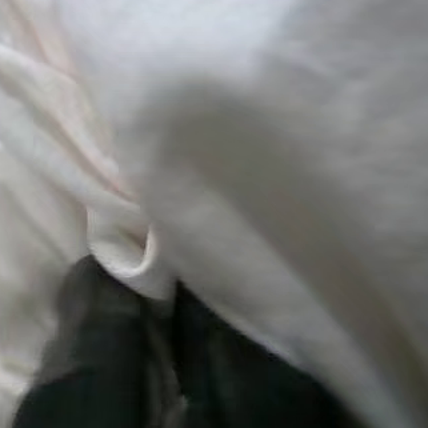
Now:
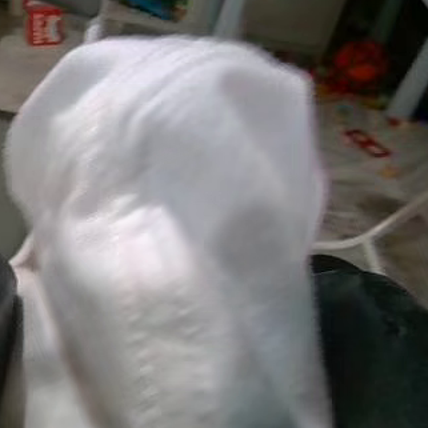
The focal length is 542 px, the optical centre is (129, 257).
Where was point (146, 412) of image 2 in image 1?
moved
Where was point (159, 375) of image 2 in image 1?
moved
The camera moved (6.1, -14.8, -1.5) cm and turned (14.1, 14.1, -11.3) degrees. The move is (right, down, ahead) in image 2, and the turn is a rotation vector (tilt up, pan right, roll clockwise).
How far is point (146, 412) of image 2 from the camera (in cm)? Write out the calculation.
Same point in image 1: it moved, so can't triangulate
Estimated depth ≈ 6.6 cm
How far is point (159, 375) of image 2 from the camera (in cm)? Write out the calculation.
Same point in image 1: it moved, so can't triangulate
Estimated depth ≈ 6.5 cm
